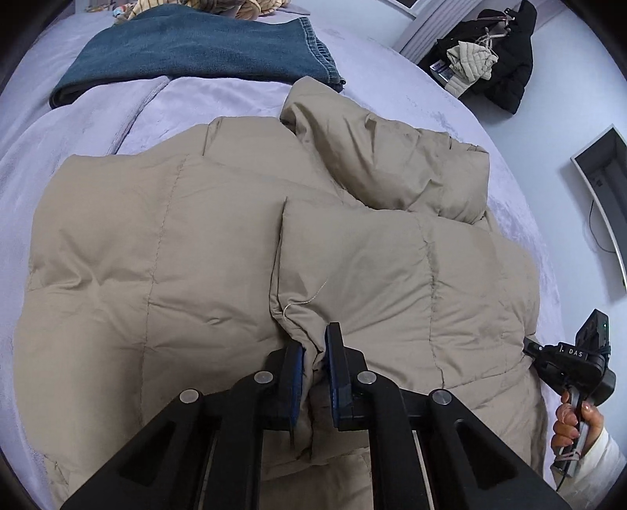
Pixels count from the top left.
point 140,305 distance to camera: 86 mm.
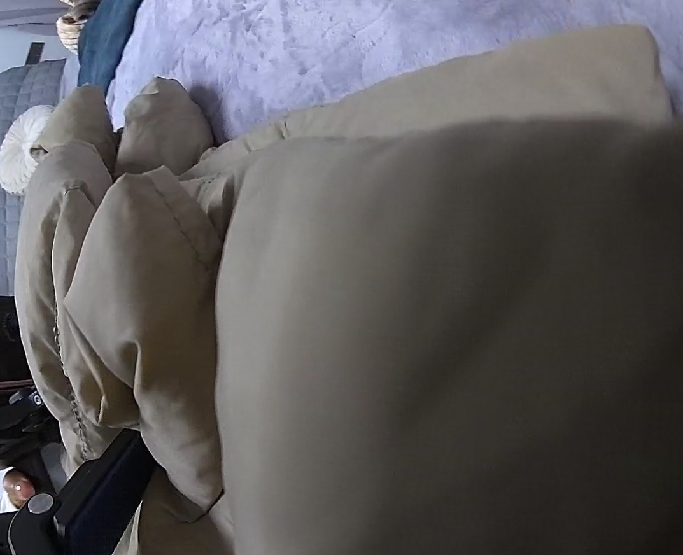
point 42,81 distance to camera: 1221 mm.
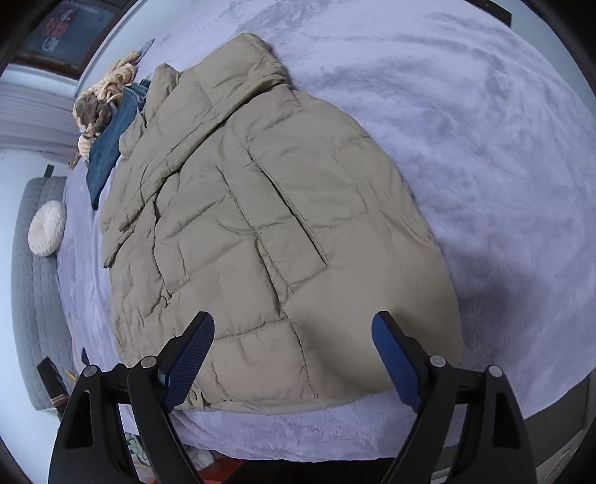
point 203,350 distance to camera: 97 mm.
